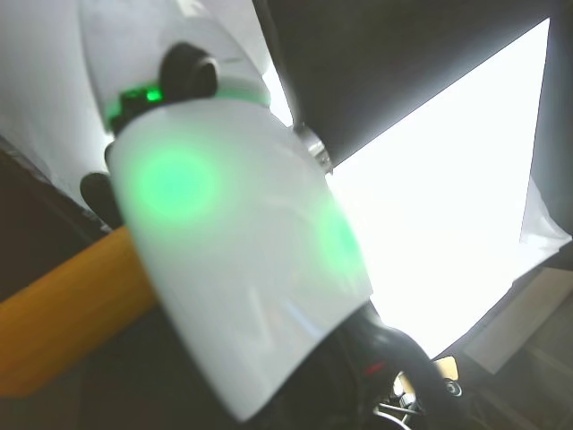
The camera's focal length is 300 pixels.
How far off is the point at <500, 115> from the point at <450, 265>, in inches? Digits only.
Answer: 10.2
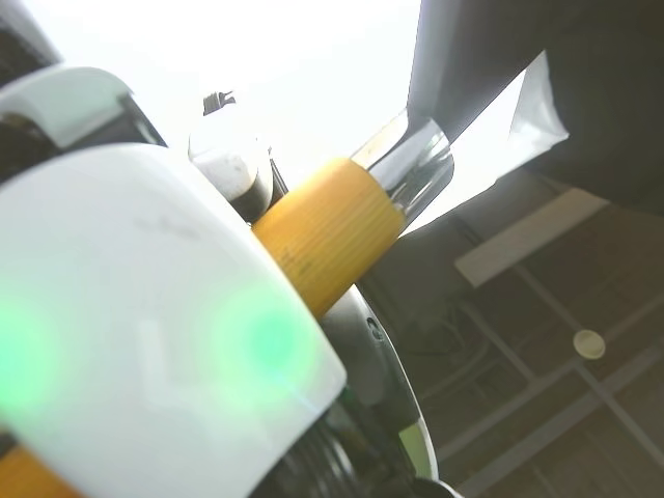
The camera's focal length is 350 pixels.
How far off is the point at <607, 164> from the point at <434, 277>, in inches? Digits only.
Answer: 59.4
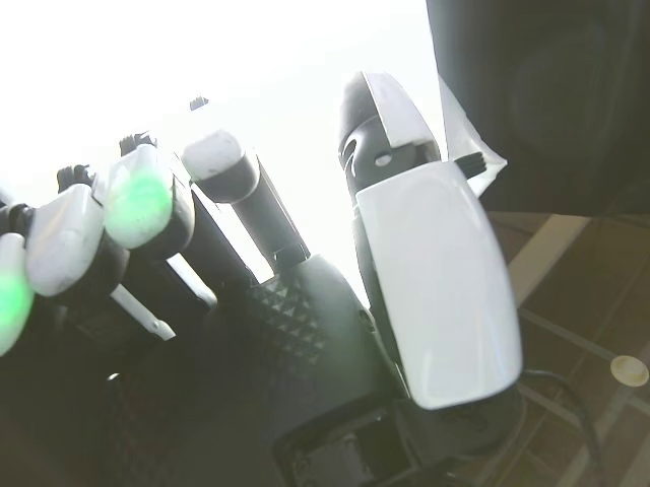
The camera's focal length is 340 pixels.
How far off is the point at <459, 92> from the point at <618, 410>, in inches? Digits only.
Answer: 80.3
